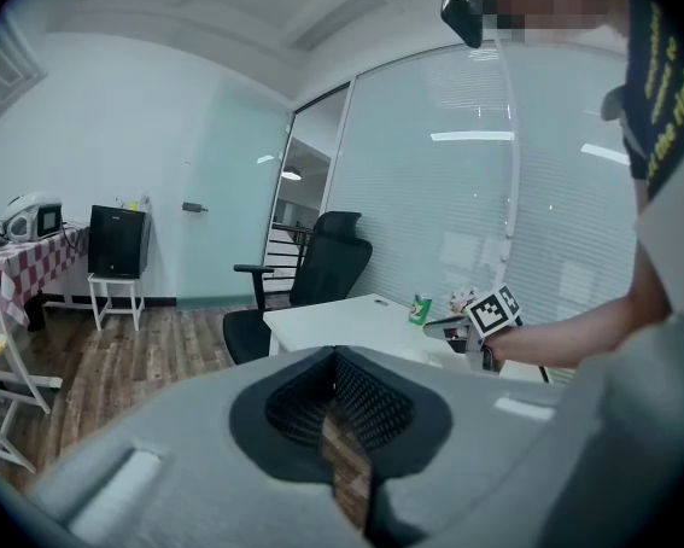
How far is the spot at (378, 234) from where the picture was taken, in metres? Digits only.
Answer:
1.019
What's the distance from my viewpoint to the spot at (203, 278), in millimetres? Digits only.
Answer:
1597
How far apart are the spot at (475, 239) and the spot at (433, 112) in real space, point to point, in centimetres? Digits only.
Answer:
74.5
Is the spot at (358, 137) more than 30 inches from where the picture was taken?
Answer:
yep
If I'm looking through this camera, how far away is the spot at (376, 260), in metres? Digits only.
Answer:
1.031
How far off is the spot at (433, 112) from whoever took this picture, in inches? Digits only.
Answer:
28.9
